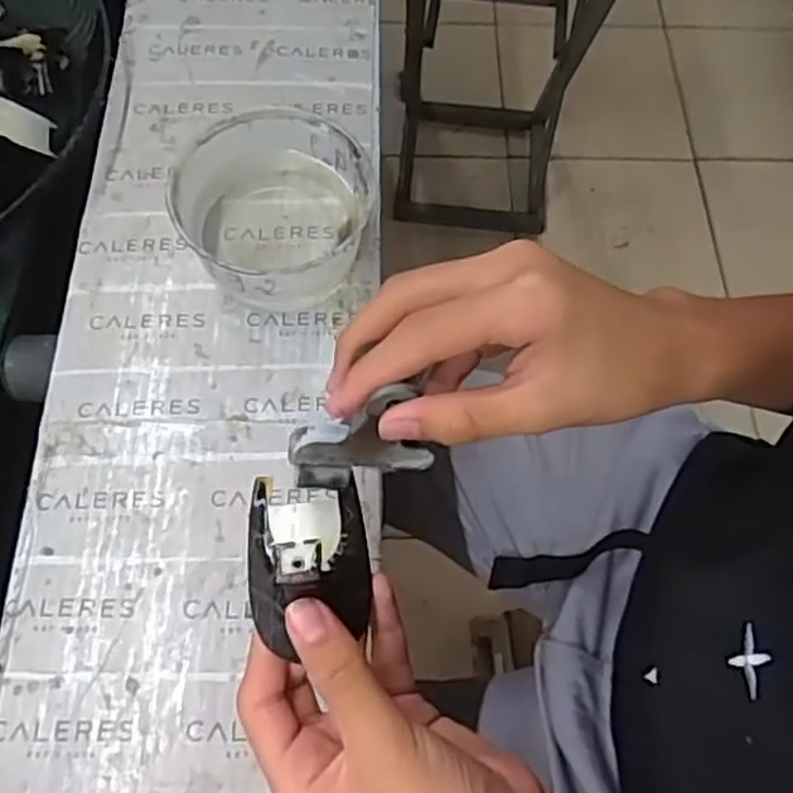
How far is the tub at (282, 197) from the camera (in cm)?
46.6
